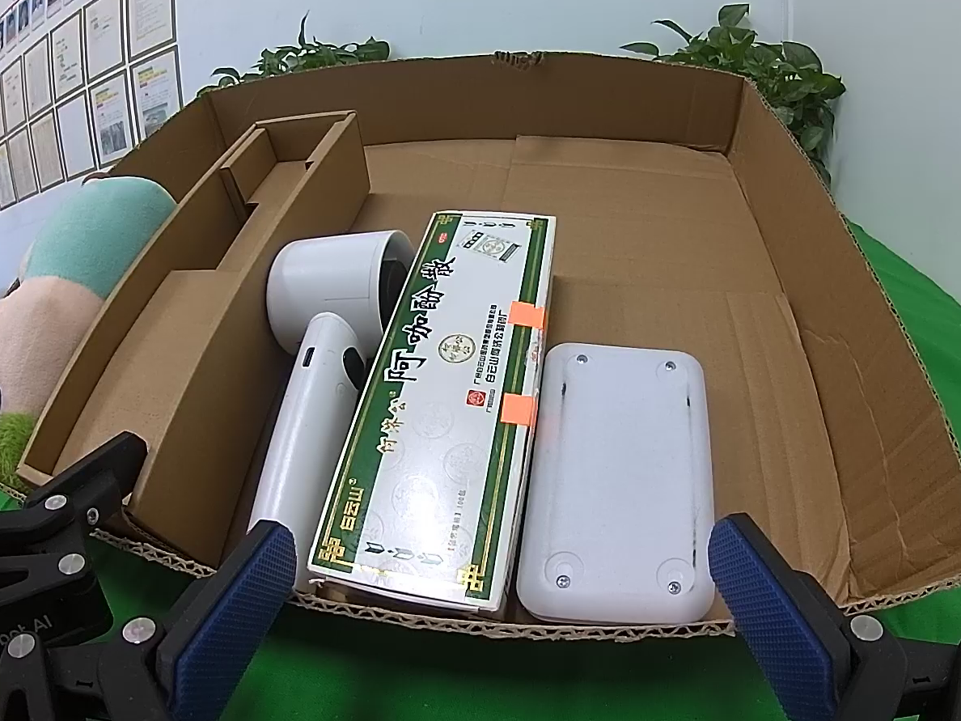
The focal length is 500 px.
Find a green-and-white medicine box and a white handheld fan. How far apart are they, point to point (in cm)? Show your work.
Green-and-white medicine box: at (442, 405), depth ≈ 20.8 cm
White handheld fan: at (321, 365), depth ≈ 22.3 cm
Gap across the image ≈ 6.2 cm
Depth gap = 22.3 − 20.8 = 1.5 cm
Straight-line distance = √(gap across the image² + depth gap²) = √(6.2² + 1.5²) = 6.4 cm
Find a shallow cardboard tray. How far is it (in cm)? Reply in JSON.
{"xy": [895, 332], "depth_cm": 17.1}
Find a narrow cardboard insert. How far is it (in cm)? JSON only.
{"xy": [175, 332], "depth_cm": 22.2}
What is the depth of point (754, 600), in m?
0.086
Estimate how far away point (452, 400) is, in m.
0.209
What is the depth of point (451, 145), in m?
0.403
